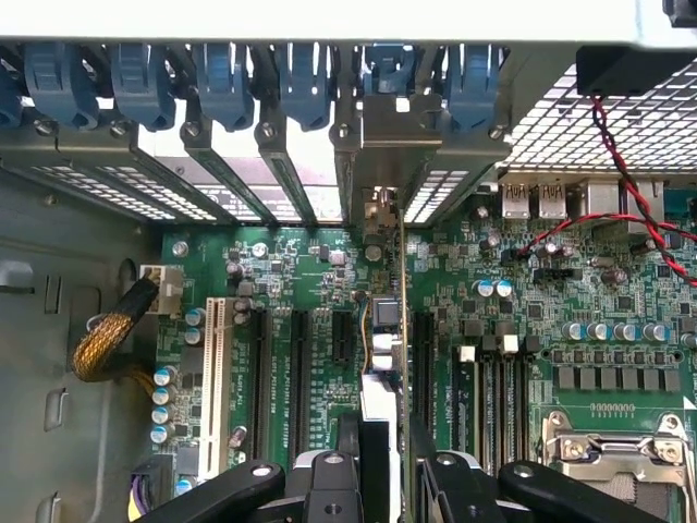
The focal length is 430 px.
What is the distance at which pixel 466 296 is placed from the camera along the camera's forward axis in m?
0.22

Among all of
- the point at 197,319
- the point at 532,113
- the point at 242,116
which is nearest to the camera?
the point at 242,116

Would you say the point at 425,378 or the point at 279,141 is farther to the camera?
the point at 425,378

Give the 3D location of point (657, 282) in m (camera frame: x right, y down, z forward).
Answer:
(0.159, 0.008, 0.218)

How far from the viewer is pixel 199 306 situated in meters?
0.22

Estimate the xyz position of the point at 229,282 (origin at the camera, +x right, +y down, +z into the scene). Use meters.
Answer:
(-0.061, 0.008, 0.221)

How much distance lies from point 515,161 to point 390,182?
0.07m

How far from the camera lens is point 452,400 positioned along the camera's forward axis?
0.703ft

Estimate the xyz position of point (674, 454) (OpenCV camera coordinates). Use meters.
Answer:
(0.158, 0.091, 0.205)

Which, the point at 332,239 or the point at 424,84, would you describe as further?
the point at 332,239

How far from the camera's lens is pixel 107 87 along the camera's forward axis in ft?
0.36

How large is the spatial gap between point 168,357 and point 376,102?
0.17 m

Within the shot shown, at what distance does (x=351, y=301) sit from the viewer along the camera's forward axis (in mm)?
220

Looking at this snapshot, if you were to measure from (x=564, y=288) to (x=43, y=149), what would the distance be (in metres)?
0.23

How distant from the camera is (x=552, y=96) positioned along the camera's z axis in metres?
0.12

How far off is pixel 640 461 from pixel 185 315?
0.23 m

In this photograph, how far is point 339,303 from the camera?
220mm

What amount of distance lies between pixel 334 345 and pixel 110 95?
14.2cm

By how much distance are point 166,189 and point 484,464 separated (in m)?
0.19

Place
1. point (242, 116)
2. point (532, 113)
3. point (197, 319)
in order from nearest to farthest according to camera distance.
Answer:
1. point (242, 116)
2. point (532, 113)
3. point (197, 319)

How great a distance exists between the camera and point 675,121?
138 millimetres

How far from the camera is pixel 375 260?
222mm

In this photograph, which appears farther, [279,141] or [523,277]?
[523,277]
